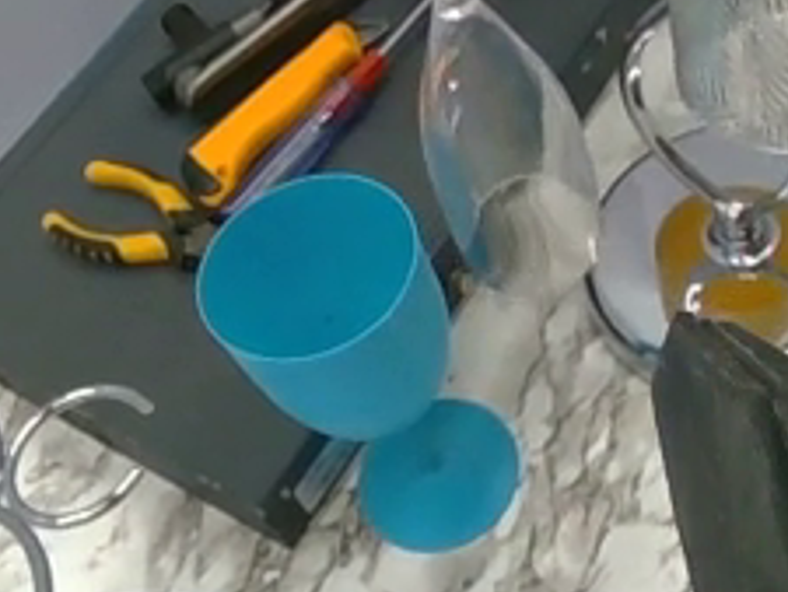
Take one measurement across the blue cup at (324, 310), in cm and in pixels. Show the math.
Actual span ≈ 10.1 cm
Opposite edges: (274, 187), (377, 437)
Apparent span = √((377 - 274)² + (437 - 187)²) = 270 px
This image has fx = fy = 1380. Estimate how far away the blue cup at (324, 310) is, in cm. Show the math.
Depth = focal length × actual span / apparent span = 1380 × 10.1 / 270 = 51.6 cm
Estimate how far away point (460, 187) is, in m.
0.458
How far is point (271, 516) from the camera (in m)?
0.596
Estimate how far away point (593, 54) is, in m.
0.706
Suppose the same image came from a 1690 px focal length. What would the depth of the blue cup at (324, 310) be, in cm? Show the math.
Depth = focal length × actual span / apparent span = 1690 × 10.1 / 270 = 63.2 cm
